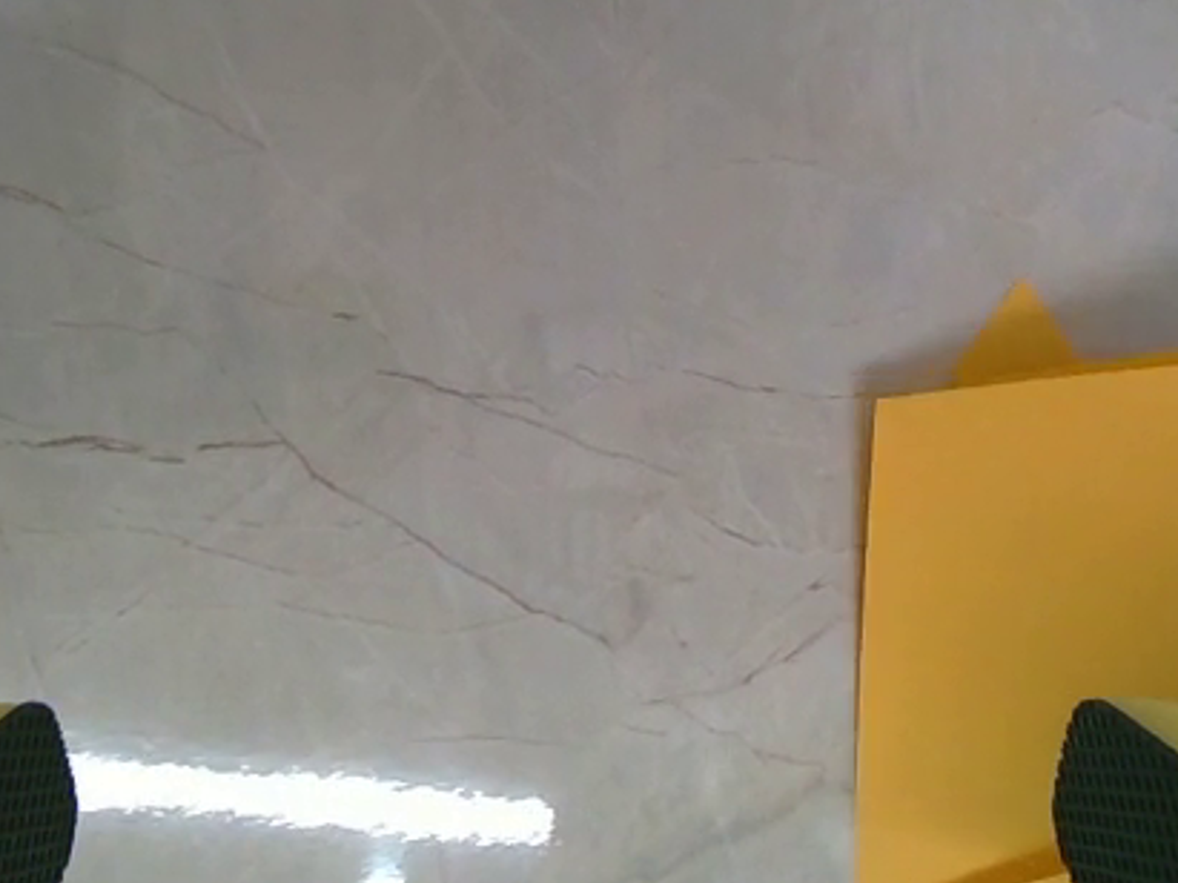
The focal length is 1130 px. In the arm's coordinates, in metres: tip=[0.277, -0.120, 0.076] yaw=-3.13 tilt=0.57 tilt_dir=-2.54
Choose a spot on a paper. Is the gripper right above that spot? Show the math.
Paper: at (1093, 528)
Where the gripper would land: (336, 546)
Offset right in the picture ≈ 0.143 m
Offset up in the picture ≈ -0.019 m
Picture right, in the arm's axes = (cos(yaw), sin(yaw)) = (cos(-3.13), sin(-3.13)) = (-1.000, -0.012)
Picture up, in the arm's axes = (-sin(yaw), cos(yaw)) = (0.012, -1.000)
Move = offset right × picture right + offset up × picture up = 0.143 × (-1.000, -0.012) + (-0.019) × (0.012, -1.000) = (-0.143, 0.017) m
Target = tip + move = (0.277, -0.120) + (-0.143, 0.017) = (0.134, -0.103) m
Length of the move = √((-0.143)² + 0.017²) = 0.144 m
Lined up (within 0.02 m)? 0.144 ≥ 0.02, so no
